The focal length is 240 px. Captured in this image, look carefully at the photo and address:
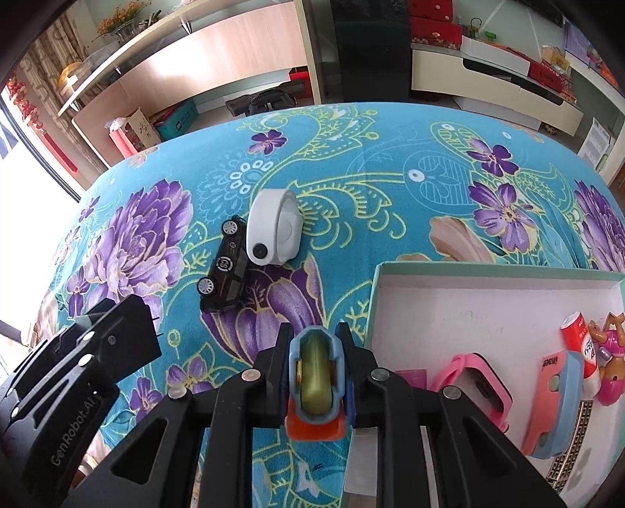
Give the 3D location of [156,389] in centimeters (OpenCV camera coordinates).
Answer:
(-12.0, 9.4, 14.0)

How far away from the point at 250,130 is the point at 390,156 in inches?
6.61

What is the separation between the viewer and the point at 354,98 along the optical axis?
91.9 cm

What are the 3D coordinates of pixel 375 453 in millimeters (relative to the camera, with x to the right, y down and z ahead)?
(37, 107, 105)

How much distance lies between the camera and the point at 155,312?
17.2cm

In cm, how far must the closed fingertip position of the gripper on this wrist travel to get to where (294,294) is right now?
4.0

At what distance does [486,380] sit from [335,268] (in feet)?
0.40

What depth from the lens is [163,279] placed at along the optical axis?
0.18 meters

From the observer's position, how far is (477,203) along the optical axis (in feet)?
0.54

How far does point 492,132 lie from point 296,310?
0.30 m

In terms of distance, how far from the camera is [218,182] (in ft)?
0.73

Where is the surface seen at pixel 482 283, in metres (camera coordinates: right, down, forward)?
(0.114, 0.010, 0.130)

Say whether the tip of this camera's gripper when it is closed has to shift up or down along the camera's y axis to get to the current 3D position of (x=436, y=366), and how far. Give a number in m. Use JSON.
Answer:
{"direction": "down", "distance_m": 0.022}

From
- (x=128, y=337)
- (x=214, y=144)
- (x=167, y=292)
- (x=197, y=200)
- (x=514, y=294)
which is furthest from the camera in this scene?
(x=214, y=144)

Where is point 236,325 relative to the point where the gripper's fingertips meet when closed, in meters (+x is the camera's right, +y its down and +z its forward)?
(-0.053, 0.003, 0.029)

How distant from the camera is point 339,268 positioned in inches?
6.49

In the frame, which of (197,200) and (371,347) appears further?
(197,200)

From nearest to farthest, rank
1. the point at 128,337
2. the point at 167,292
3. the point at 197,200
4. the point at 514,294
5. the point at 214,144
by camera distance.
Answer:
the point at 128,337 → the point at 514,294 → the point at 167,292 → the point at 197,200 → the point at 214,144

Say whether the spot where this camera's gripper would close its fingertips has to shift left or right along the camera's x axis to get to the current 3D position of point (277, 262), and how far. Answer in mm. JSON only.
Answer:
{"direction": "left", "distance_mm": 23}

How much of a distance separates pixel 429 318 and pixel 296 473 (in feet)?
0.42

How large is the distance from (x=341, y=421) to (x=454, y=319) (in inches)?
3.94

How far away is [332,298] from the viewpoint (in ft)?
0.51

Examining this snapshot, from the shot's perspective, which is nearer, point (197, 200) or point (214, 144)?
point (197, 200)

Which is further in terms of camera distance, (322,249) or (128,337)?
(322,249)

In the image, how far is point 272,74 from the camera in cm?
106.4

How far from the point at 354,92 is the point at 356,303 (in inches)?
44.92

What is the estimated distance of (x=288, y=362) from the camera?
0.09m
